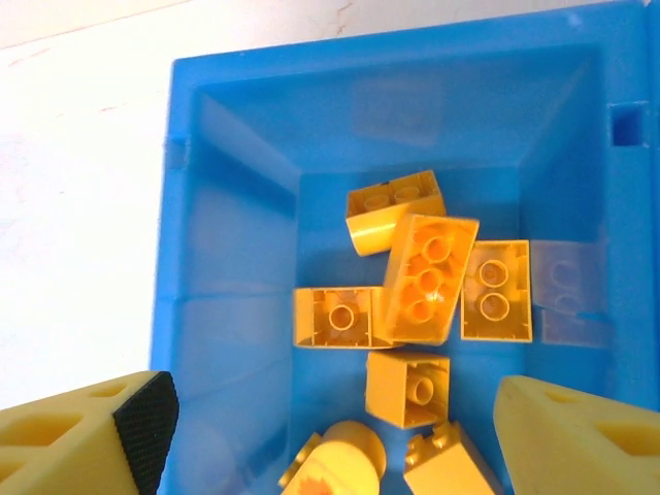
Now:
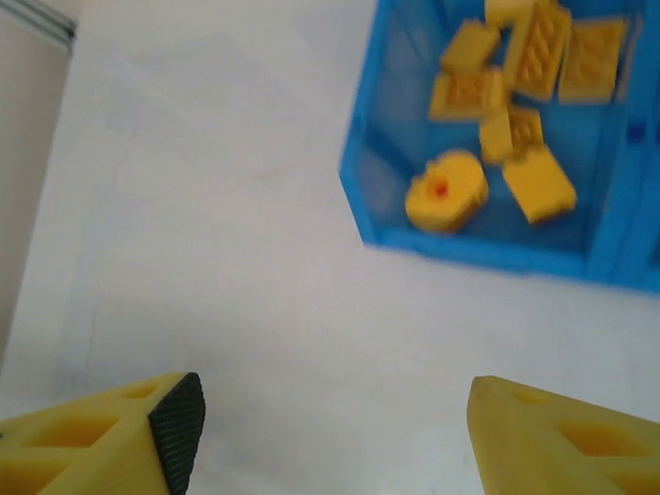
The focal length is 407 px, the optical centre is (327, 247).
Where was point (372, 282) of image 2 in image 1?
out of view
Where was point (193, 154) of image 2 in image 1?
out of view
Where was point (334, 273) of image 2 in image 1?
out of view
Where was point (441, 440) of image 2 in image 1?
out of view
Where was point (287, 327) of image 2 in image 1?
out of view
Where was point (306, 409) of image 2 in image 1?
out of view
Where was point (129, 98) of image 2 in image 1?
out of view
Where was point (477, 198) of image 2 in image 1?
out of view
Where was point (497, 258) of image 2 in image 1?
out of view
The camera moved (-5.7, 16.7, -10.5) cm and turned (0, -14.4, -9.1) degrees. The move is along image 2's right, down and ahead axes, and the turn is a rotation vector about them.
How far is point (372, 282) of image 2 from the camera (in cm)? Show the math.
In image 1: out of view, so can't triangulate
Estimated depth ≈ 34.8 cm
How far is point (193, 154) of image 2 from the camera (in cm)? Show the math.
In image 1: out of view, so can't triangulate
Estimated depth ≈ 47.9 cm
